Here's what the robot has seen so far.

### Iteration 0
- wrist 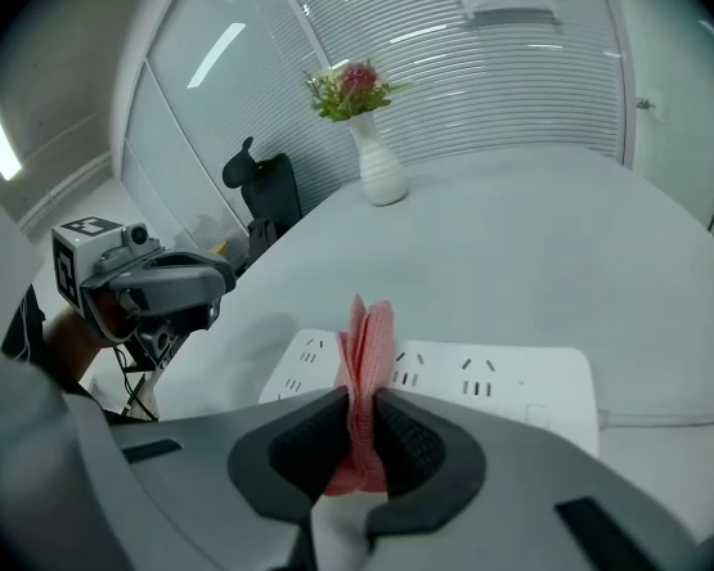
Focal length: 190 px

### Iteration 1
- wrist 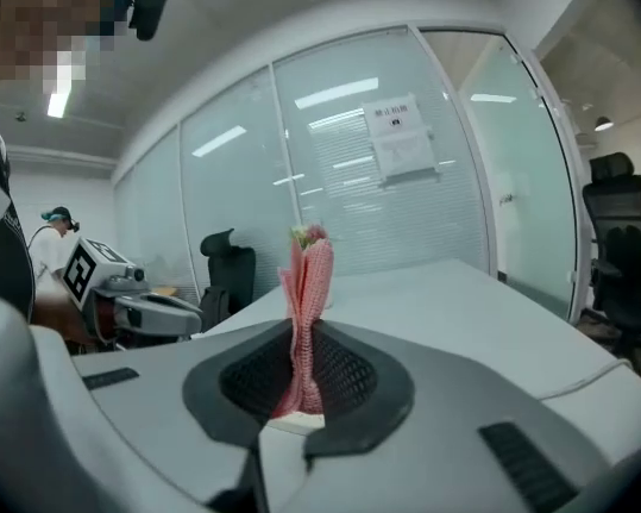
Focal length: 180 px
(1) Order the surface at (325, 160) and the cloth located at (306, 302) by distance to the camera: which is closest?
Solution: cloth located at (306, 302)
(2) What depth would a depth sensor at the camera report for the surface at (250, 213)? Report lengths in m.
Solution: 1.217
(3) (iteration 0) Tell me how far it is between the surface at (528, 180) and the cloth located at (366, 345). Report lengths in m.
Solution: 0.461
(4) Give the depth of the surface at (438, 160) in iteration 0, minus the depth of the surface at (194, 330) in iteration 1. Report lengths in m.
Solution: 0.475
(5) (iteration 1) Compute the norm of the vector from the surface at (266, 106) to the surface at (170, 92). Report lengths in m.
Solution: 1.612
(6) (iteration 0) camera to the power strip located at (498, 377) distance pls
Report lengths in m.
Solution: 0.088
